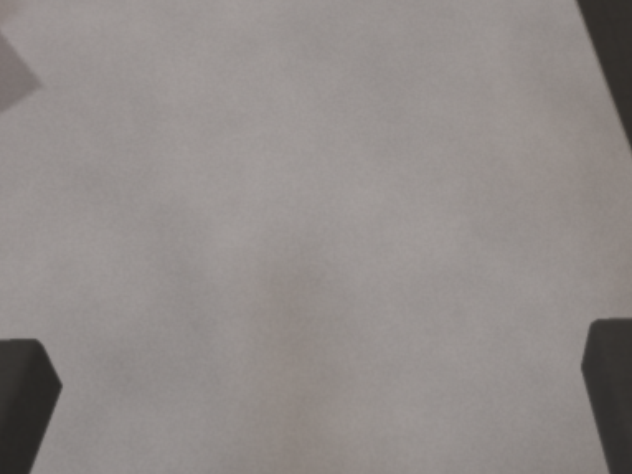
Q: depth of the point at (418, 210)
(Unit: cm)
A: 19.2 centimeters
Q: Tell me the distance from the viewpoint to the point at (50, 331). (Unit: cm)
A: 18.1 centimeters
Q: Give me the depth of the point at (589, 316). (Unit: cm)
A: 18.7 centimeters
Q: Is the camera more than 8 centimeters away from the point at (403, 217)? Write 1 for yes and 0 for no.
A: 1
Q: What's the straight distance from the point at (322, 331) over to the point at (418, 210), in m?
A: 0.039 meters
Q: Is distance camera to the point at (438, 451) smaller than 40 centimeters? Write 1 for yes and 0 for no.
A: 1
